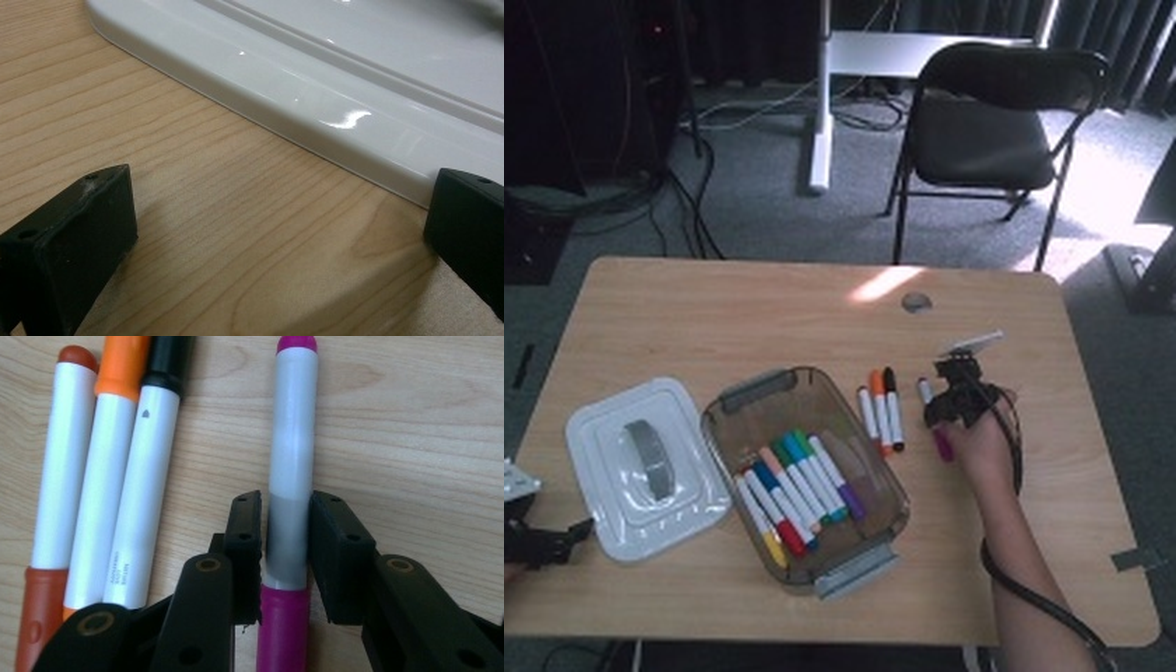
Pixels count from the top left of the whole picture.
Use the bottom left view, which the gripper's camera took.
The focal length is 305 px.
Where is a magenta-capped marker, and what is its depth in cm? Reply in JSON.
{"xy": [293, 441], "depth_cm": 8.9}
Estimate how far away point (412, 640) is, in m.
0.05
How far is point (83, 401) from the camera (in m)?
0.12
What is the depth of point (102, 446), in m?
0.11
